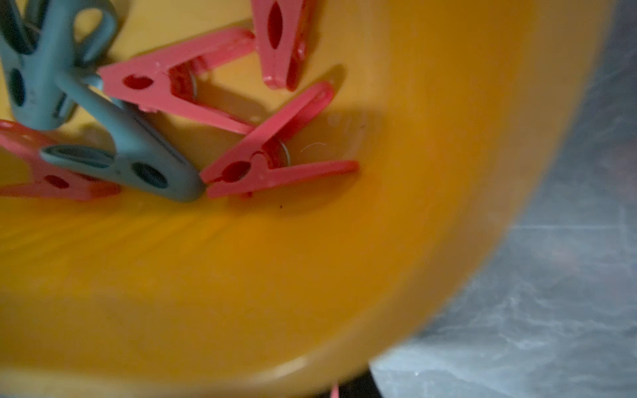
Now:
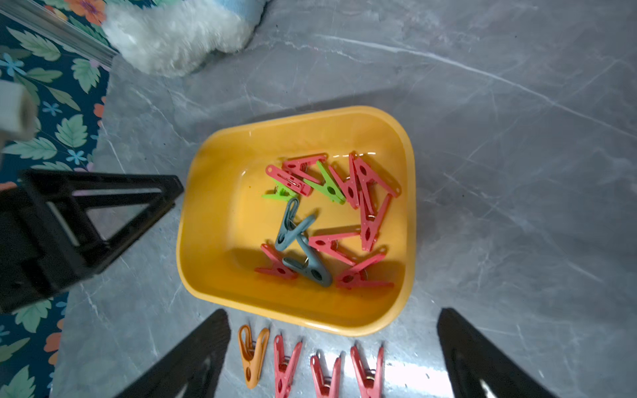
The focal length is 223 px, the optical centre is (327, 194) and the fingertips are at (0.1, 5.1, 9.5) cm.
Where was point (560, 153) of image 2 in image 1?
out of view
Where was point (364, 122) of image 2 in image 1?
out of view
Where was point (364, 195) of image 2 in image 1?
out of view
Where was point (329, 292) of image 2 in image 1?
[200, 211]
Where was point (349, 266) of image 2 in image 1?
[236, 136]
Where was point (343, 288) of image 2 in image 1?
[232, 196]
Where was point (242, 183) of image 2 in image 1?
out of view
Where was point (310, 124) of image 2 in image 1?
out of view
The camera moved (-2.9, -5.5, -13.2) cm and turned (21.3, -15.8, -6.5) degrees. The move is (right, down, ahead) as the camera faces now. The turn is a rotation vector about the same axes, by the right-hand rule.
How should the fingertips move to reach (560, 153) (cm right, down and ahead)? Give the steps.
Match in image 1: out of view, so can't triangulate
Depth by eye ≈ 17.8 cm
Right of the camera ≈ 18.6 cm
Down from the camera ≈ -3.0 cm
From the fingertips = (right, down, depth) - fingertips = (18.6, -3.0, 17.8) - (0.1, 5.1, 9.5) = (18.5, -8.1, 8.3) cm
Between the fingers? no
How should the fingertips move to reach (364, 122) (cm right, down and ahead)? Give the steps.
Match in image 1: out of view, so can't triangulate
Depth by eye ≈ 19.2 cm
Right of the camera ≈ 3.1 cm
Down from the camera ≈ -5.8 cm
From the fingertips = (right, down, depth) - fingertips = (3.1, -5.8, 19.2) - (0.1, 5.1, 9.5) = (3.0, -10.9, 9.7) cm
Between the fingers? no
